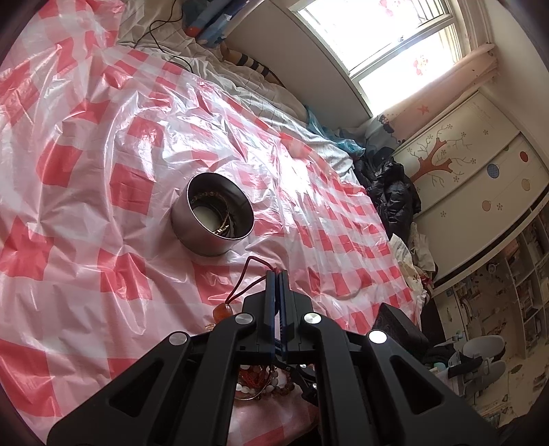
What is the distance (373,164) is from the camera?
1.371 meters

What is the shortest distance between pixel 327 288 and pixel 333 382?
39.4 cm

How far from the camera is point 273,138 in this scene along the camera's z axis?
2.128 ft

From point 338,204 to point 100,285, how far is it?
77.6cm

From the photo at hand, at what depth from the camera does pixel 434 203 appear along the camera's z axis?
54.02 inches

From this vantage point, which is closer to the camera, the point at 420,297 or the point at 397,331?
the point at 397,331

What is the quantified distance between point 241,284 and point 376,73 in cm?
162.4

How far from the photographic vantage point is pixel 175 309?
17.5cm

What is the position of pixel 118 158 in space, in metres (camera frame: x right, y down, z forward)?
(-0.186, -0.078, 0.196)

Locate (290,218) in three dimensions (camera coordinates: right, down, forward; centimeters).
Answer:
(3.4, -1.0, 40.9)

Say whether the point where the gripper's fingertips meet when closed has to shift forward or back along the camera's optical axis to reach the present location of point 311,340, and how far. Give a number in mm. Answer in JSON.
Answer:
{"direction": "back", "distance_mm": 59}

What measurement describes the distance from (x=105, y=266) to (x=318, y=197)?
0.586 metres

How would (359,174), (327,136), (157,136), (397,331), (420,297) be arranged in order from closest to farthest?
(397,331)
(157,136)
(420,297)
(359,174)
(327,136)

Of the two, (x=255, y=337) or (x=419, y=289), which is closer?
(x=255, y=337)

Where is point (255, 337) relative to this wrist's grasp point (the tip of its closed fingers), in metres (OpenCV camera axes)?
(-0.007, 0.009, -0.057)

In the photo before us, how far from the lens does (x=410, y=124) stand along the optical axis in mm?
1202

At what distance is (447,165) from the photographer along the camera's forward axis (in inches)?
51.37

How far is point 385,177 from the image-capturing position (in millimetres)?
1070

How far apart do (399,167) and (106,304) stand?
139.3 centimetres

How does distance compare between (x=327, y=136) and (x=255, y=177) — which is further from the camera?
(x=327, y=136)

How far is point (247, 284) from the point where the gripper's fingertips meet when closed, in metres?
0.147

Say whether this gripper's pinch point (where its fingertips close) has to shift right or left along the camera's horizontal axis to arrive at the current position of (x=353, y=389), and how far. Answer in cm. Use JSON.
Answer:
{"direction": "right", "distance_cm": 2.3}

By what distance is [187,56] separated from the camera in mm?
510

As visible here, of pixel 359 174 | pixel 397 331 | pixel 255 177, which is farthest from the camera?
pixel 359 174

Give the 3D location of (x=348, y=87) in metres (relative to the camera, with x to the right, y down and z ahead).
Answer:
(0.486, -0.873, 1.100)

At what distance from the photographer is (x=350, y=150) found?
121.2 centimetres

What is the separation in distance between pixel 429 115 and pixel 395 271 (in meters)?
1.309
